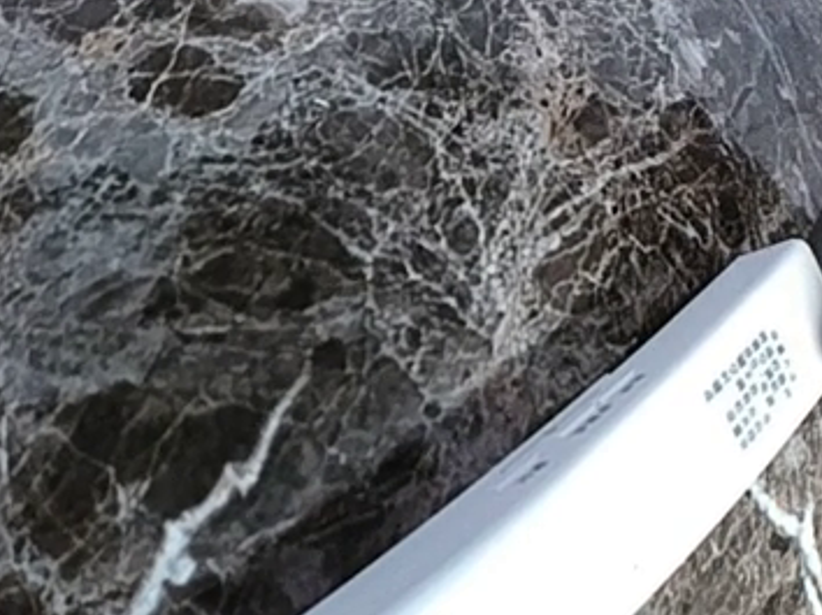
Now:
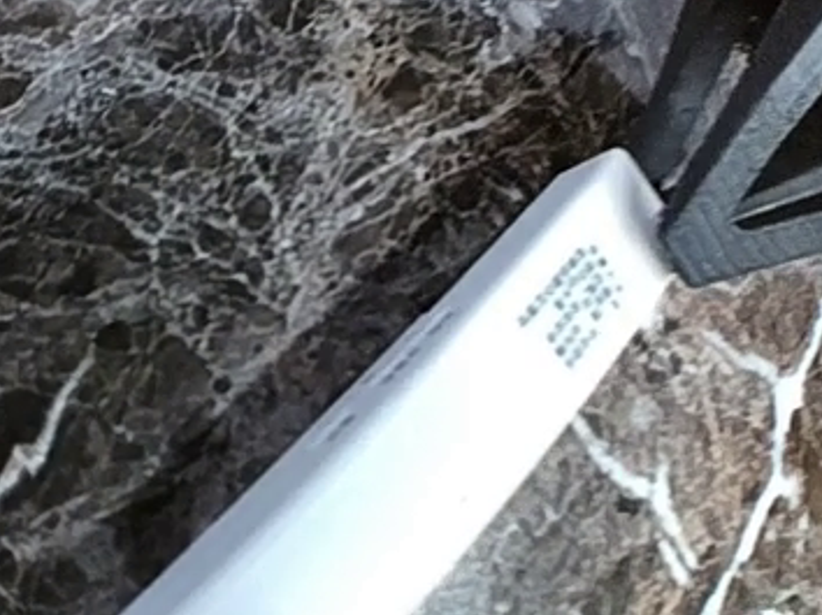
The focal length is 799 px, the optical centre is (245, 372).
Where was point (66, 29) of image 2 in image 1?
[276, 35]
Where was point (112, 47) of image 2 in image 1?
[322, 58]
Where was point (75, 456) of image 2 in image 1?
[287, 476]
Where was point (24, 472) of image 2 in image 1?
[235, 491]
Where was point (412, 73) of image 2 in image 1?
[599, 105]
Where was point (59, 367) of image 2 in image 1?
[274, 384]
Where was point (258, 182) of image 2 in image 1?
[466, 205]
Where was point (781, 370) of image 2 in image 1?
out of view
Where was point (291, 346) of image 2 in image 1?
[496, 373]
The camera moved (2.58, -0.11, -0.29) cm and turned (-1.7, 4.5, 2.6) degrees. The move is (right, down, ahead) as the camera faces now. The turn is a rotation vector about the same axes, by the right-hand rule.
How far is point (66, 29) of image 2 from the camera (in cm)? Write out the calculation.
Same point in image 1: (276, 35)
Lens distortion: too large to triangulate
Estimated depth ≈ 13.8 cm
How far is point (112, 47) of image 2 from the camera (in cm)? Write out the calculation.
Same point in image 1: (322, 58)
Lens distortion: too large to triangulate
Estimated depth ≈ 14.1 cm
